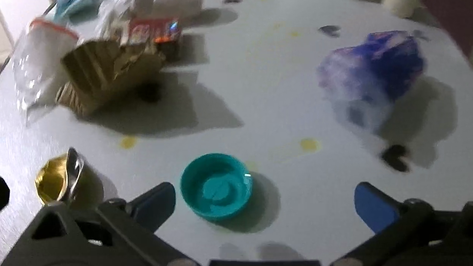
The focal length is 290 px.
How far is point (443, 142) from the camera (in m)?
0.250
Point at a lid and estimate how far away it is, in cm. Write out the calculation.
Pixel: (218, 189)
Opposite edges: (188, 206), (245, 166)
Size in pixels = √((245 − 188)² + (206 − 166)²) = 70 px
True size ≈ 5.1 cm
Distance = focal length × true size / size in pixels = 290 × 5.1 / 70 = 21.1 cm
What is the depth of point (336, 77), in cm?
21.2
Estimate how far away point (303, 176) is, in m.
0.221
